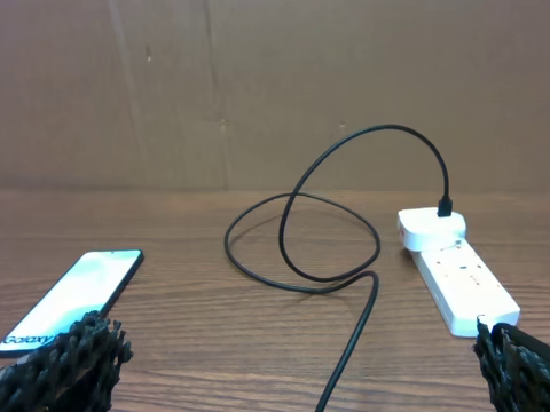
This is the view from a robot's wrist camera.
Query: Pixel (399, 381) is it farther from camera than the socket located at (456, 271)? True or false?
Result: false
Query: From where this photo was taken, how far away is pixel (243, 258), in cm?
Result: ~46.1 centimetres
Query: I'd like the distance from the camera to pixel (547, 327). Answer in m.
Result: ~0.318 metres
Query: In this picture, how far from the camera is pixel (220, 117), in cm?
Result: ~60.3 centimetres
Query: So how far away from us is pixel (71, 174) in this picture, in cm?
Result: ~69.3 centimetres
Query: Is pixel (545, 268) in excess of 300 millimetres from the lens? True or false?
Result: true
